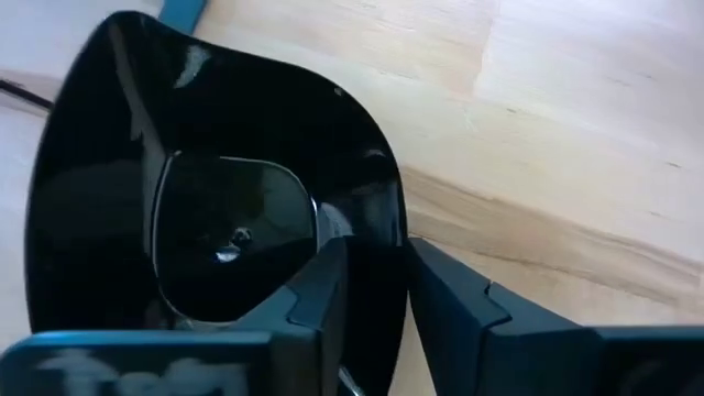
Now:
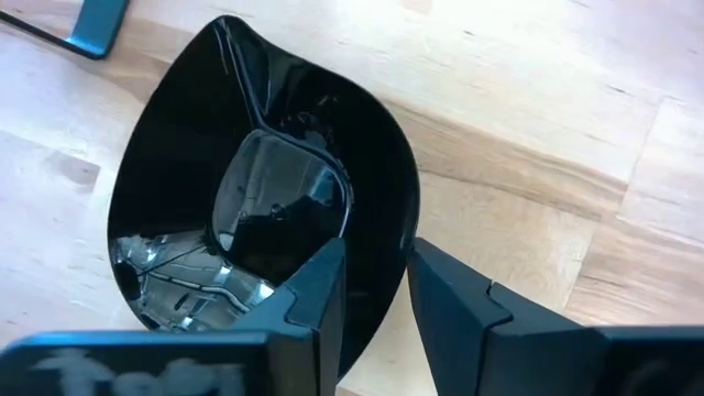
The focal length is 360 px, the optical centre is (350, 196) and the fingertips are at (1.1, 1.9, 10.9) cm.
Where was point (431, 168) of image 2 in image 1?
[473, 246]
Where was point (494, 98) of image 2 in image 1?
[540, 173]
